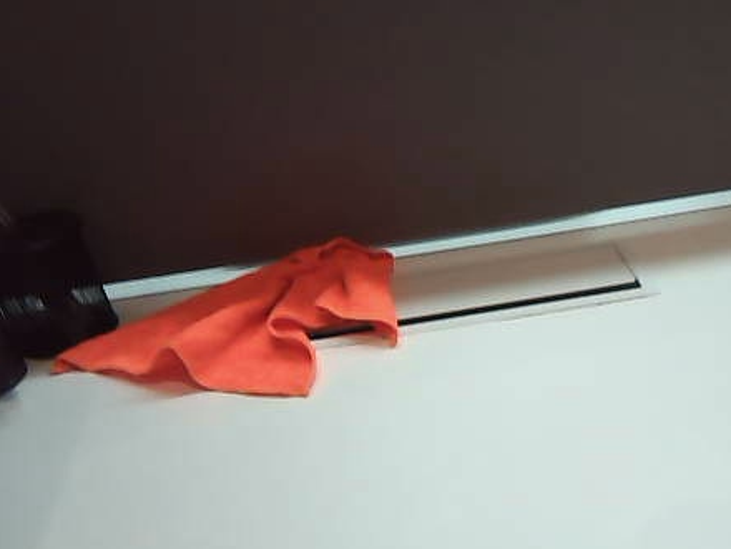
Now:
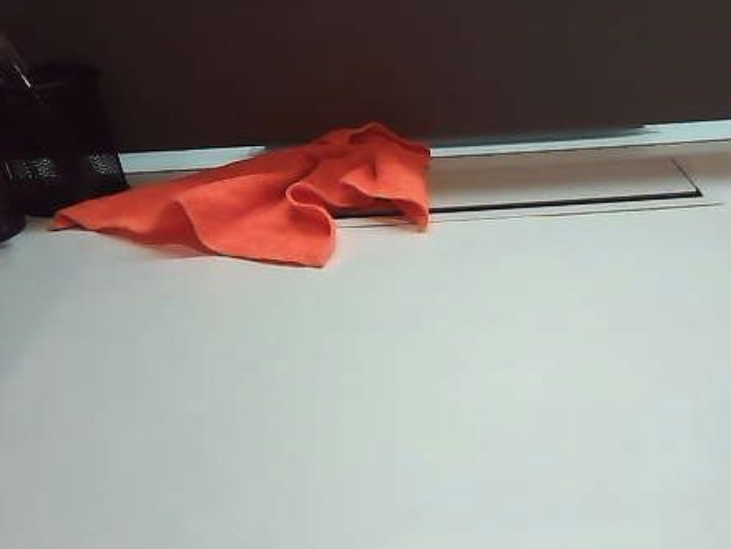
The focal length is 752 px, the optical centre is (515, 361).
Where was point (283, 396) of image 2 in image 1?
[287, 540]
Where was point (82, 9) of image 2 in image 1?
[59, 164]
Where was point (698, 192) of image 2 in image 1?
[637, 282]
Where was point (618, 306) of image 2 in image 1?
[572, 416]
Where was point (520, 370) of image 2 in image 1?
[491, 493]
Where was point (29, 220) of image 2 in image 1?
[29, 364]
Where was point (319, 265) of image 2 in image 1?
[304, 394]
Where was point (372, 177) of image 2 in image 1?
[343, 295]
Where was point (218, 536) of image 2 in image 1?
out of view
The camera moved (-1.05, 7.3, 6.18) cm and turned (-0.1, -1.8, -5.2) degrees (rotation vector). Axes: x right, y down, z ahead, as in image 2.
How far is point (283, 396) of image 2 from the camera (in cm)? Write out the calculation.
Match in image 1: (287, 540)
Lens distortion: small
With the camera's turn undone = (287, 540) rotated by (0.1, 1.8, 5.2) degrees = (298, 517)
Disparity in y = 517 - 396 = 121 px
Pixels from centre = 517 - 361 = 156 px
Depth = (focal length × move down - pixels from centre × move ahead) / disparity = (752 × 7.3 - 156 × 6.18) / 121 = (5489.6 - 964.08) / 121 = 4525.52 / 121 = 37.4 cm
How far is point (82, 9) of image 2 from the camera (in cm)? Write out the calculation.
Match in image 1: (59, 164)
Lens distortion: small
With the camera's turn undone = (59, 164) rotated by (0.1, 1.8, 5.2) degrees = (110, 127)
Disparity in y = 127 - 9 = 118 px
Pixels from centre = 127 - 361 = -234 px
Depth = (focal length × move down - pixels from centre × move ahead) / disparity = (752 × 7.3 - (-234) × 6.18) / 118 = (5489.6 - (-1446.12)) / 118 = 6935.72 / 118 = 58.8 cm
